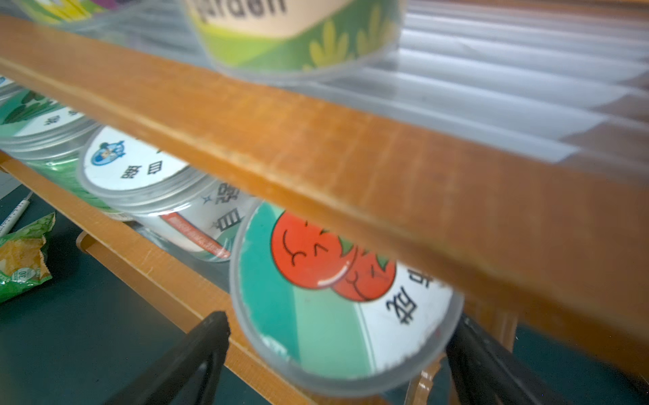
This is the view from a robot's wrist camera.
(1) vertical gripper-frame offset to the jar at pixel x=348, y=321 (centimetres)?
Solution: Up by 2.9 centimetres
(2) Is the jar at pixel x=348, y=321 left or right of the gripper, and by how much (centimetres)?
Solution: Right by 0.4 centimetres
